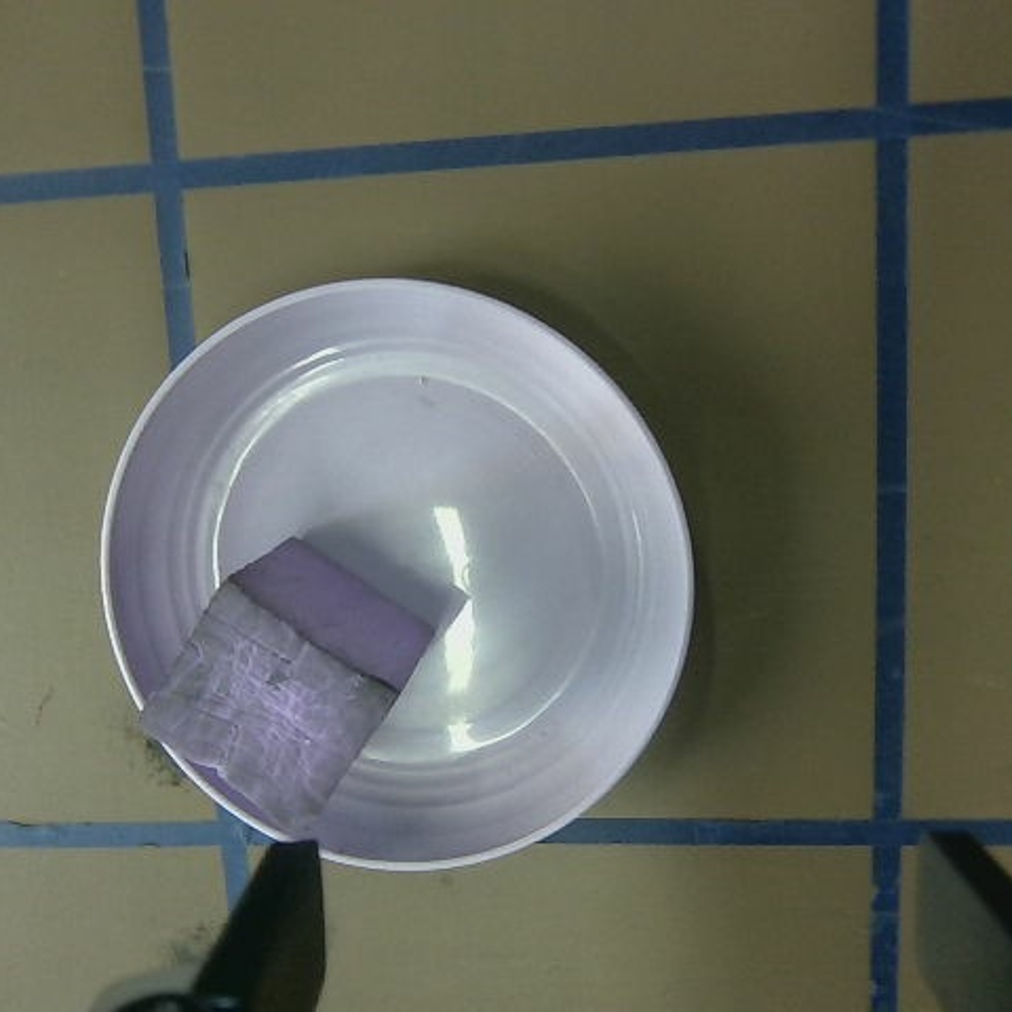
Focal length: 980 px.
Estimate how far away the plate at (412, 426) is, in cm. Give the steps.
Real size: about 19.9 cm
Edges: (167, 377), (639, 749)
Apparent size = sqrt((639 - 167)^2 + (749 - 377)^2) = 601 px
Depth = focal length * real size / apparent size = 980 * 19.9 / 601 = 32.4 cm
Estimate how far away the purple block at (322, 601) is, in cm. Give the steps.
Real size: about 6.3 cm
Edges: (259, 559), (416, 664)
Apparent size = sqrt((416 - 259)^2 + (664 - 559)^2) = 189 px
Depth = focal length * real size / apparent size = 980 * 6.3 / 189 = 32.7 cm
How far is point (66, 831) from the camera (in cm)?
37.9
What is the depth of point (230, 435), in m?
0.338
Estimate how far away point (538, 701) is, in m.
0.348
